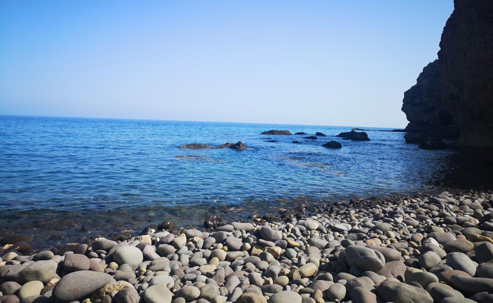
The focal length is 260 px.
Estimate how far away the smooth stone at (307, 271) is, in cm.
444.5
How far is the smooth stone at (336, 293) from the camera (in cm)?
364.1
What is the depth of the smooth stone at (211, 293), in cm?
382.6
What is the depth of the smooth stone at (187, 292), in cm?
373.2
